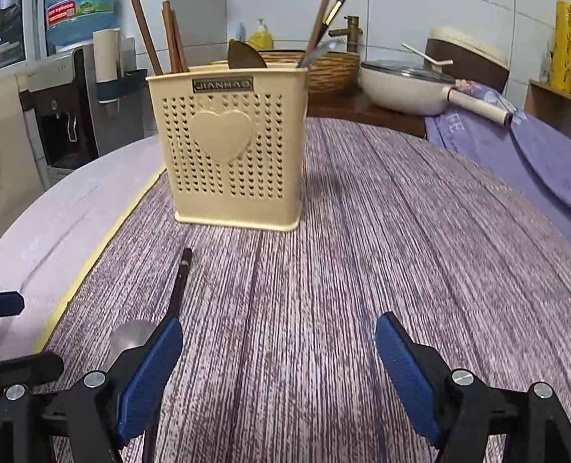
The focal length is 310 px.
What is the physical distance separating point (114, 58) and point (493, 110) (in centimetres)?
102.6

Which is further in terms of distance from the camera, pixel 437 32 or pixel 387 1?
pixel 387 1

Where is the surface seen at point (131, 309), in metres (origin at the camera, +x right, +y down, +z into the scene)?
(-0.122, 0.062, 0.216)

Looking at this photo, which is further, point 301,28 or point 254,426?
point 301,28

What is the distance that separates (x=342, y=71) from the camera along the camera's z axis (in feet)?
2.62

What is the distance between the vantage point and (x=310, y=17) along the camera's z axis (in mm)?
1000

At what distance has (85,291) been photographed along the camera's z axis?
0.751 ft

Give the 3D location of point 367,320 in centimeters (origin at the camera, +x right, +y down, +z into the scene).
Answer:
(6.0, 6.5, 21.3)

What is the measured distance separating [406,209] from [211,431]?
304 millimetres

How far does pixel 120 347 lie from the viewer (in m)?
0.18

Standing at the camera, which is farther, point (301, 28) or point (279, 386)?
point (301, 28)

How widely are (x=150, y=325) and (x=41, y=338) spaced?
103mm

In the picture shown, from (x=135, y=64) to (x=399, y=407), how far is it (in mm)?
1187

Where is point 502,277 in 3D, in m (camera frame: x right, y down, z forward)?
(0.211, 0.044, 0.243)

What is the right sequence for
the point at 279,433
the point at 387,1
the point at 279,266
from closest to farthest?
the point at 279,433
the point at 279,266
the point at 387,1

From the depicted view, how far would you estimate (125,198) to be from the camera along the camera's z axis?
1.193ft

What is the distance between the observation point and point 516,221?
326 millimetres

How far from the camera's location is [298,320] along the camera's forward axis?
0.704 ft

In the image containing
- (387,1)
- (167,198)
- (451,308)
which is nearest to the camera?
(451,308)

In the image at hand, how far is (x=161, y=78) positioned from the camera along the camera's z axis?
8.89 inches

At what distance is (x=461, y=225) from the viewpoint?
316 millimetres

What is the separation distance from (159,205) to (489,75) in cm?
100.3

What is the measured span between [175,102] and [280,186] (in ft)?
0.40
